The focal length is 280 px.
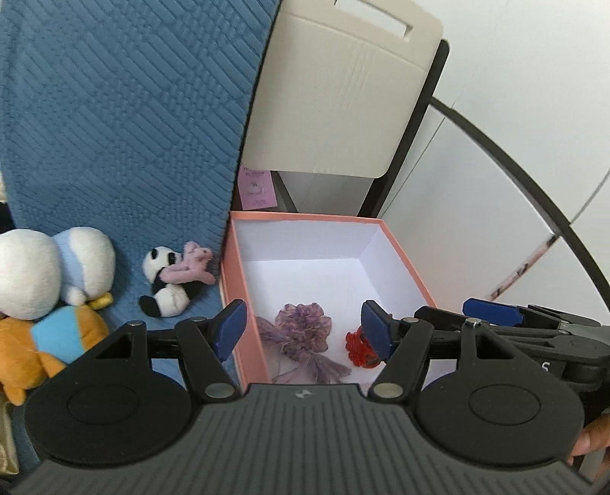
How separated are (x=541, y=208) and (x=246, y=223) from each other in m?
0.52

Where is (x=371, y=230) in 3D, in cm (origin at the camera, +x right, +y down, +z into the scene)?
(13.3, -3.5, 59.6)

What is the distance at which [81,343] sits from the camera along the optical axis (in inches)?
10.53

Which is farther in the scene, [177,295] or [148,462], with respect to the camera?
[177,295]

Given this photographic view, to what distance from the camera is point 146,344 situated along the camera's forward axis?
7.9cm

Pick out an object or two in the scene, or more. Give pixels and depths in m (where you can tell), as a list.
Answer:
- blue cushion [126, 114]
- pink box [403, 263]: 0.544 m

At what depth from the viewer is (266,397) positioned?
5.9 centimetres

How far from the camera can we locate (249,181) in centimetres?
108.3

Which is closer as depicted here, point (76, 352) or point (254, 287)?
point (76, 352)

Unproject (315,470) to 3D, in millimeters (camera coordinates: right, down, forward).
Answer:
(1, 39, 39)

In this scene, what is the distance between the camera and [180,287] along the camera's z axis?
1.374ft

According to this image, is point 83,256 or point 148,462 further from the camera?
point 83,256

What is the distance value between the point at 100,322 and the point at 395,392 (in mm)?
411

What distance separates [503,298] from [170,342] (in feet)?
1.84

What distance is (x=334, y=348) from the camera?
0.49 metres

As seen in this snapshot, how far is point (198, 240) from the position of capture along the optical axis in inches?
16.71

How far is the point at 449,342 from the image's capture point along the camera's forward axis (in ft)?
0.29

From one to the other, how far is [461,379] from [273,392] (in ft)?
0.16
